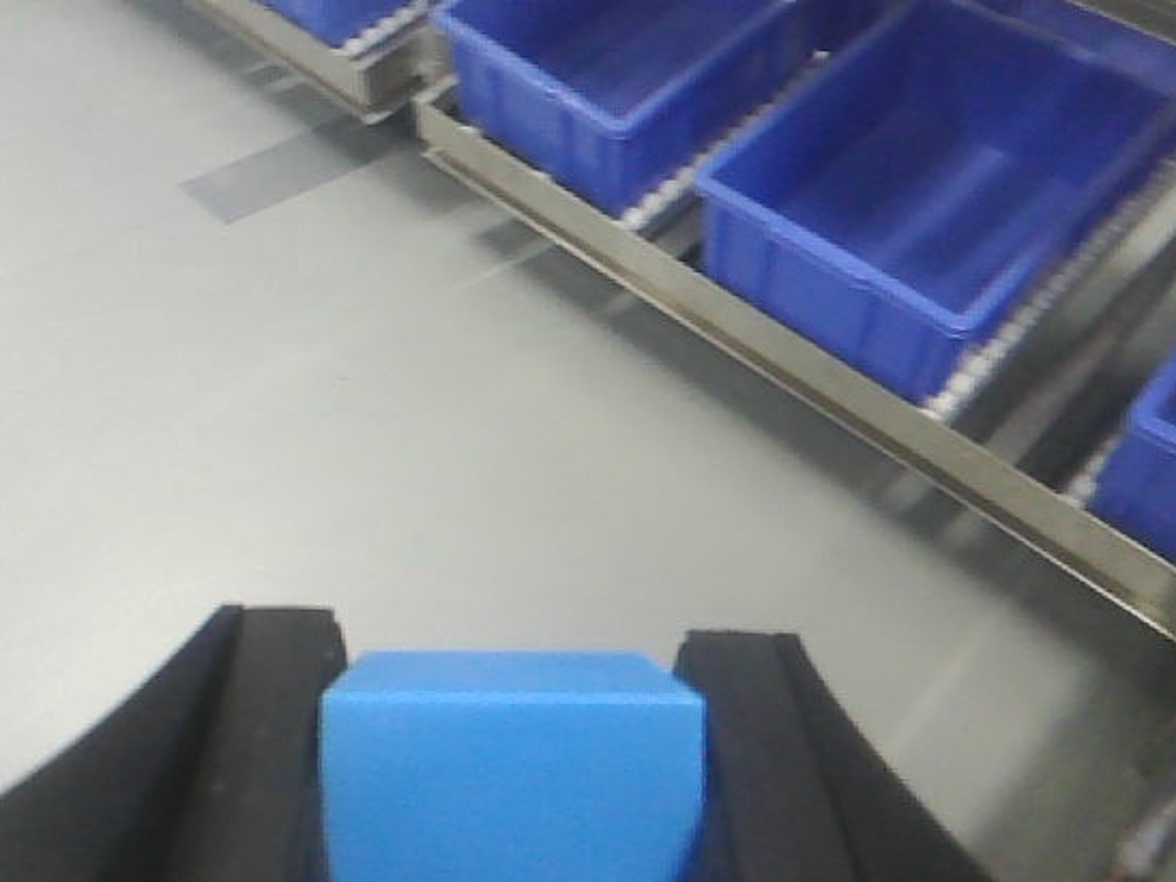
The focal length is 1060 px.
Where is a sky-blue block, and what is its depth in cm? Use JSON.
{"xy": [516, 795], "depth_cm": 10.3}
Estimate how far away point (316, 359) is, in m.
1.540
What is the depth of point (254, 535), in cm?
137.4
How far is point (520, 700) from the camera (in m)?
0.104
